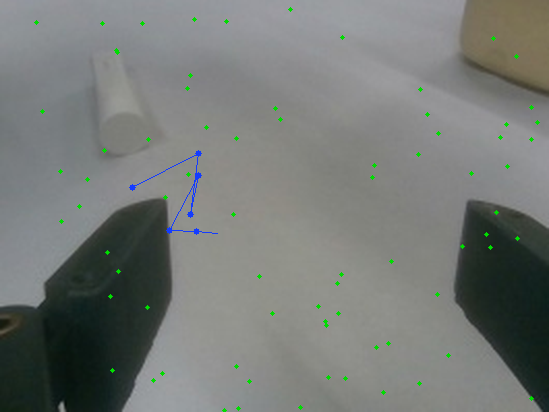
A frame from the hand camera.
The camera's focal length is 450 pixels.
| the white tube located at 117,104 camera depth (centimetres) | 24.2 |
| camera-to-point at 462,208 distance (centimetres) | 21.0 |
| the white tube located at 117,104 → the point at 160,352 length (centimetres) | 13.9 |
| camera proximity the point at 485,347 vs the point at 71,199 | point at 485,347 |
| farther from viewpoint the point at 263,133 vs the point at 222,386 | point at 263,133 |
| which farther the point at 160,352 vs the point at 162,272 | point at 160,352 |
